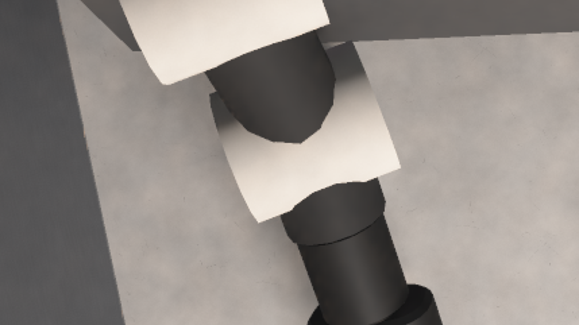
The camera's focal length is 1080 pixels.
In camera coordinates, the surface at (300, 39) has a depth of 66 cm.
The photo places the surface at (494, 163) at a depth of 104 cm.
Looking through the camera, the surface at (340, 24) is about 102 cm away.
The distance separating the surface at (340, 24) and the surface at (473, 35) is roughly 14 cm.
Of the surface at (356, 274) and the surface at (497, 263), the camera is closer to the surface at (356, 274).
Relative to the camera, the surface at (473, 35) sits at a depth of 106 cm.
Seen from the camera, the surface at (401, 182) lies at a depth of 105 cm.
